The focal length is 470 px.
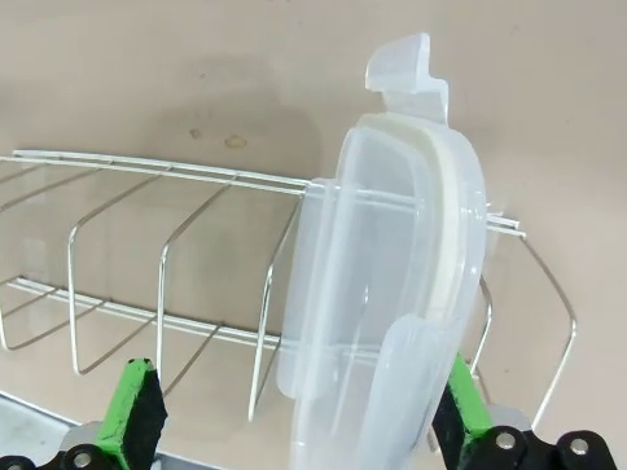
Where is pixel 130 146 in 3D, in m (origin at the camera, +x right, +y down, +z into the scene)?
(-0.101, -0.050, 0.246)

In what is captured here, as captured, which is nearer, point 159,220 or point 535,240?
point 535,240

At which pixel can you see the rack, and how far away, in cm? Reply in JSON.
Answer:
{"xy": [104, 268], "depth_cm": 26.7}

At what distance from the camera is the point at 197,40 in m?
0.23

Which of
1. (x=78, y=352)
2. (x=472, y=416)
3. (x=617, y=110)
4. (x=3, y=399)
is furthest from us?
(x=3, y=399)

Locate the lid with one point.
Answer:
(382,320)

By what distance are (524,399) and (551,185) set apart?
13.1 cm

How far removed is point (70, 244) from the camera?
261 millimetres

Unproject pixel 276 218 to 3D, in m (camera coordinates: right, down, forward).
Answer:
(-0.019, -0.009, 0.247)

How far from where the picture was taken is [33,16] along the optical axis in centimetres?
23.0

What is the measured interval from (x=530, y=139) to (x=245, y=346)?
19.5cm

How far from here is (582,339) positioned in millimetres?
245

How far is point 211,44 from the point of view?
0.23 metres

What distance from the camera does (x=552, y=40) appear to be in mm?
205

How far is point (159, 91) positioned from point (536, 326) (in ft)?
0.81

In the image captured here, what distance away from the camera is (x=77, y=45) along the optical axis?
23.3 cm

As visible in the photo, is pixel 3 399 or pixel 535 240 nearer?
pixel 535 240

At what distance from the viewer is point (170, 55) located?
0.23 m

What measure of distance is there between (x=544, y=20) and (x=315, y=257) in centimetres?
17.2
